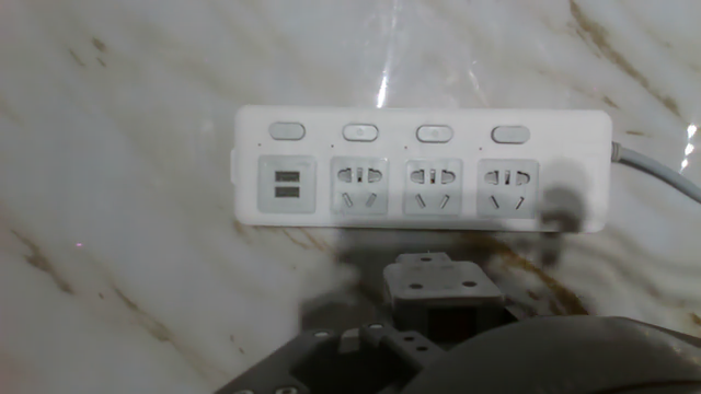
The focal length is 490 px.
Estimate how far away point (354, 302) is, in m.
0.316
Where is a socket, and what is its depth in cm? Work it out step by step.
Position in the image: (434, 174)
Endpoints: (405, 187), (461, 187)
Size in the image = 461 − 405 = 56 px
Real size ≈ 3.1 cm
Depth = focal length × real size ÷ size in the image = 490 × 3.1 ÷ 56 = 27.1 cm
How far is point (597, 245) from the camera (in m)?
0.309
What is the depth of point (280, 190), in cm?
28.0
